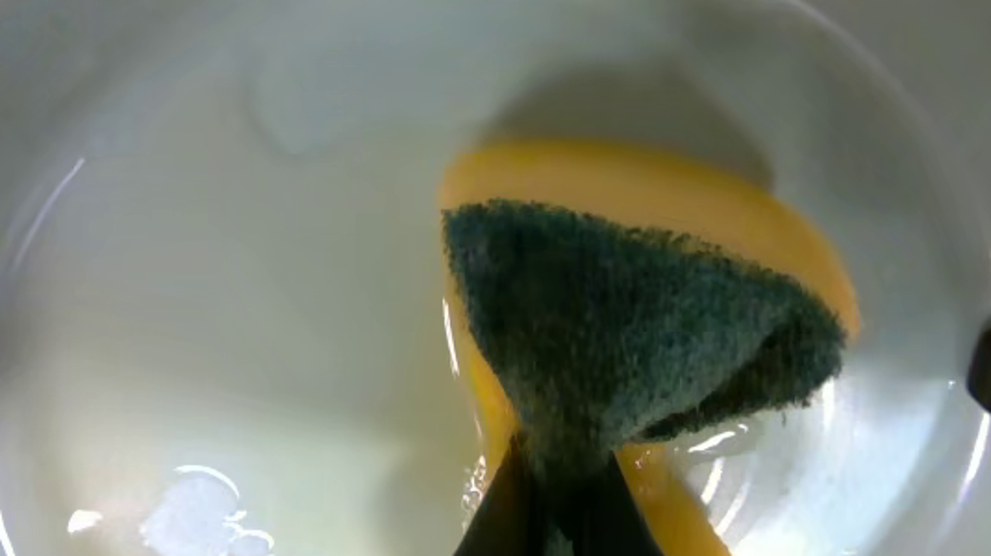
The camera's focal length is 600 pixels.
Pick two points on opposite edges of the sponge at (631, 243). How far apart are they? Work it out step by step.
Physical size: about 5.0 cm
Edges: (593, 144), (703, 425)
Size in pixels = sqrt((703 - 593)^2 + (425 - 144)^2) = 302 px
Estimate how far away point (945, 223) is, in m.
0.11
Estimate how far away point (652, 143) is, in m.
0.09
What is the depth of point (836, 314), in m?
0.11
